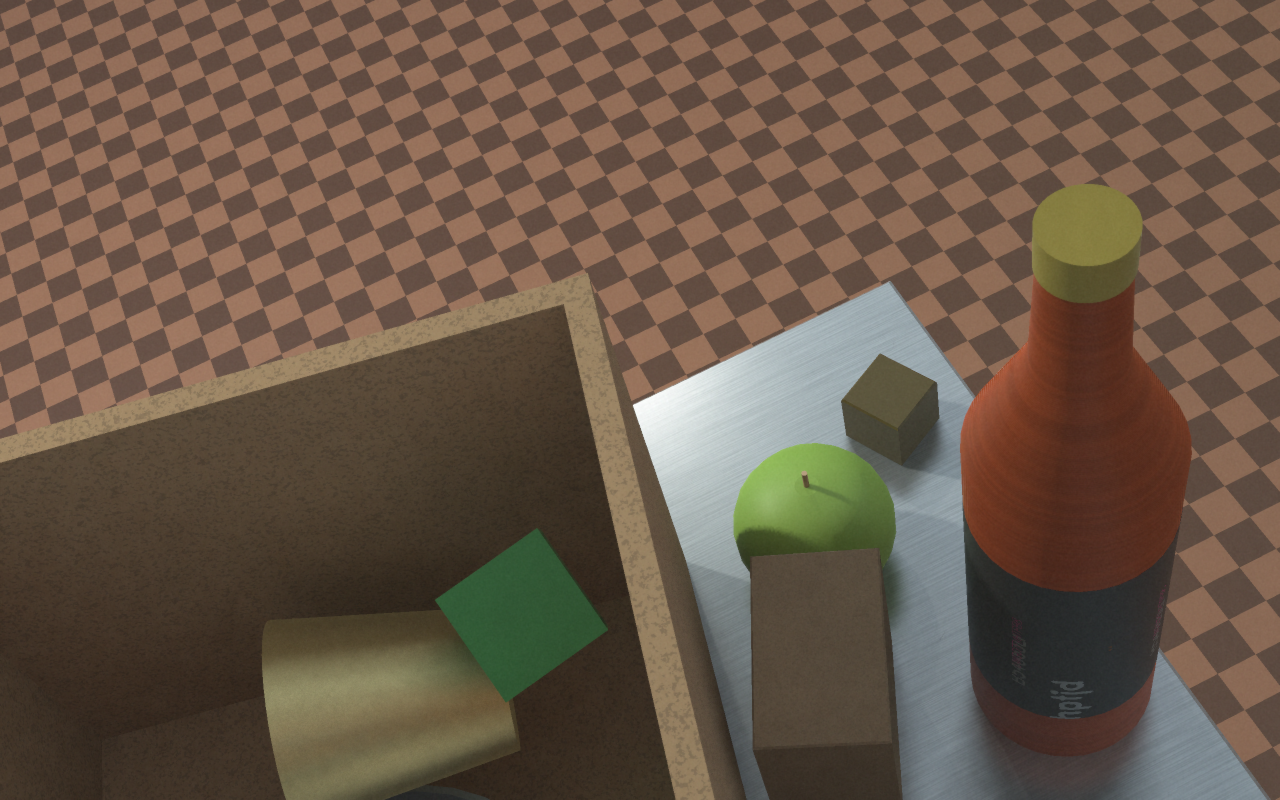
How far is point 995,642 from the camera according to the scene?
2.039ft

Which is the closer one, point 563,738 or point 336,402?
point 336,402

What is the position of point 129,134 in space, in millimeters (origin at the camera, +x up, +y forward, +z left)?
(371, 2261, 714)

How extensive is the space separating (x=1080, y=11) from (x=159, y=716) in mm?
1644

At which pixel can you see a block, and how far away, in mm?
(522,614), 593 mm

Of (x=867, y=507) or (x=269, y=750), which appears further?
(x=269, y=750)

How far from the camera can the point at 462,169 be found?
2.101 meters

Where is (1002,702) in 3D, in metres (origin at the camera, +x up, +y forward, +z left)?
(-0.124, 0.662, -0.148)

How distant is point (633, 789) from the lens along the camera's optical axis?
703 millimetres

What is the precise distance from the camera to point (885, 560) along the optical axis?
711 millimetres

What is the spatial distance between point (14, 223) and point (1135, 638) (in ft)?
6.355

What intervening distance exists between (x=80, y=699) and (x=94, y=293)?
1.467 metres

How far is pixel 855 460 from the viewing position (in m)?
0.712

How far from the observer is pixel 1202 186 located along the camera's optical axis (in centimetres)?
186.3

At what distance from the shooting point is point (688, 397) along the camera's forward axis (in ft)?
2.681

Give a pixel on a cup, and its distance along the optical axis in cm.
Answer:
(377,705), 62.5 cm

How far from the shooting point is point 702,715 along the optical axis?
0.527 m

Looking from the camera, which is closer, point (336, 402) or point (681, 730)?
point (681, 730)

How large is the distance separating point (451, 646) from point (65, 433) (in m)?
0.167
